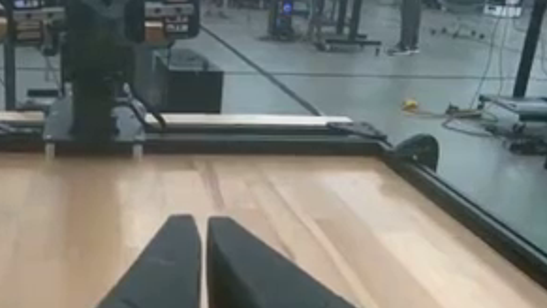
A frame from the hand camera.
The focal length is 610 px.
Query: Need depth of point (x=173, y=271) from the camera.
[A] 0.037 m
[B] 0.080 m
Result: B
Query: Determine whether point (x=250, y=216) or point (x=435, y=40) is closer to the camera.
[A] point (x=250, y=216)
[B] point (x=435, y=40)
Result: A
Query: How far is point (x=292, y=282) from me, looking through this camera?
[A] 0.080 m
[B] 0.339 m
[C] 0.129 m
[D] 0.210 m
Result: A
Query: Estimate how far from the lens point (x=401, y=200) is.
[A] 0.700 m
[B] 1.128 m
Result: A
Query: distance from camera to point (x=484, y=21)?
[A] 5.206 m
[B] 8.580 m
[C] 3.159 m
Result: A
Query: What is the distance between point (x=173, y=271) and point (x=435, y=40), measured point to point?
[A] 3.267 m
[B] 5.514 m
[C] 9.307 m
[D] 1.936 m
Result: B
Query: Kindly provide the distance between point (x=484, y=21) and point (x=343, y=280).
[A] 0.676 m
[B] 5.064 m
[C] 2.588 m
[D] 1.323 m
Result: B
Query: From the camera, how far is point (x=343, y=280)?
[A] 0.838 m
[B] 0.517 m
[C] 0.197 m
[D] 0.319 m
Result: B
